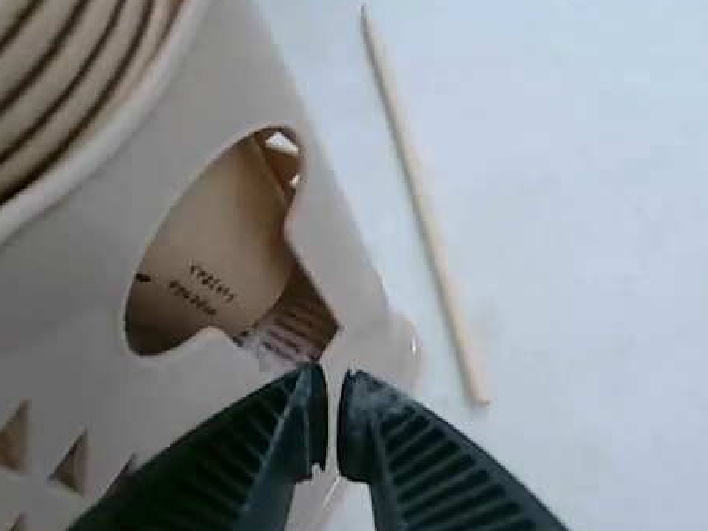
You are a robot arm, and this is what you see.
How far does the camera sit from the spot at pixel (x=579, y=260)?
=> ~23cm
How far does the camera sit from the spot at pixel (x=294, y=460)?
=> ~12cm
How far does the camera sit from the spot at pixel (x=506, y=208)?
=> ~25cm
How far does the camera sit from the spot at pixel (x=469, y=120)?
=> ~28cm
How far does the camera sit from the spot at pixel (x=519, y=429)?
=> ~21cm
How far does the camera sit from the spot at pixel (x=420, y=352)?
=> ~23cm
